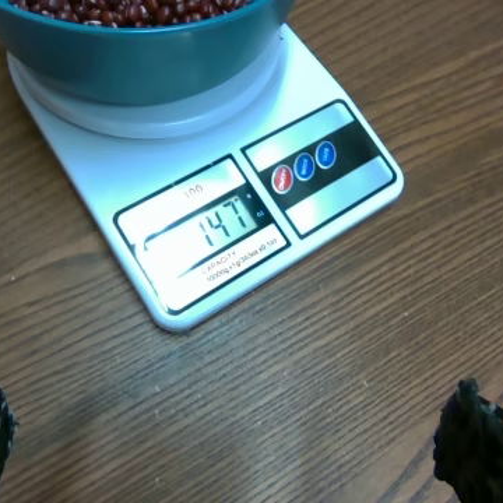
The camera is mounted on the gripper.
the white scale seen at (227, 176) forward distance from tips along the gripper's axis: 14.9 cm
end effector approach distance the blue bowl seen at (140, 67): 11.0 cm
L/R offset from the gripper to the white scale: left 0.3 cm
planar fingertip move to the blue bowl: left 3.4 cm and up 6.0 cm
